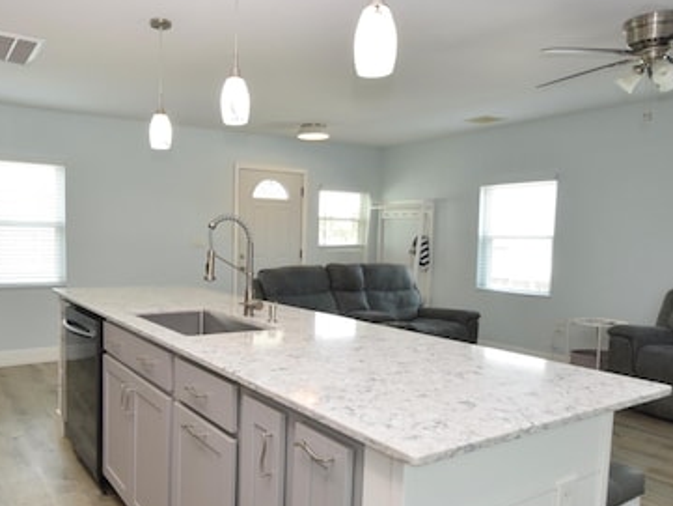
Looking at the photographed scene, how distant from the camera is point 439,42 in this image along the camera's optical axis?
11.4 ft

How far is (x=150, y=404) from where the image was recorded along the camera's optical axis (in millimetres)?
2082

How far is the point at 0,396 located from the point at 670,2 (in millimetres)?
4881

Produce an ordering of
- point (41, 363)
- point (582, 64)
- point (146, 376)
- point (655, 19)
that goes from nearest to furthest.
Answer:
point (146, 376) < point (655, 19) < point (582, 64) < point (41, 363)

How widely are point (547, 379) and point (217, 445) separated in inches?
38.3

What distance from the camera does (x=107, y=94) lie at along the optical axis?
14.6 ft

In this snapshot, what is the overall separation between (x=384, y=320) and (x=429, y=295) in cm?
174

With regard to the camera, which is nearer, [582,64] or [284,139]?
[582,64]

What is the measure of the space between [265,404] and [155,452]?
2.80 ft

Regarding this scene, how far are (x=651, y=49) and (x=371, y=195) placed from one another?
16.3 ft

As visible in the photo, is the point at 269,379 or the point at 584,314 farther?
the point at 584,314

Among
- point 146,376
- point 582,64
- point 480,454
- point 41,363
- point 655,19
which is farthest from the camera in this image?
point 41,363

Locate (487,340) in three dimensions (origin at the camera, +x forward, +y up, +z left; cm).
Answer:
(662, -100, -165)

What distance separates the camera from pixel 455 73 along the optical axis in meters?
4.20

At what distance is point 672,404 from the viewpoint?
14.3 ft

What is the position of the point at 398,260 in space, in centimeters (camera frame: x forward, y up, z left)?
(753, -11, -76)

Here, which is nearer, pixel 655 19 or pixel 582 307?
pixel 655 19

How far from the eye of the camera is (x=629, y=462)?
356 cm

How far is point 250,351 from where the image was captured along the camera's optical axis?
5.97 ft

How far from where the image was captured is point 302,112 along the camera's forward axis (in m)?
5.42

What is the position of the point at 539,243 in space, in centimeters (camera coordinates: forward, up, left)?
(616, 9, -204)

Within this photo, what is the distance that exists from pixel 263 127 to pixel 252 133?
0.40 m

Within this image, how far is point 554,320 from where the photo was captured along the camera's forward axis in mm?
5961
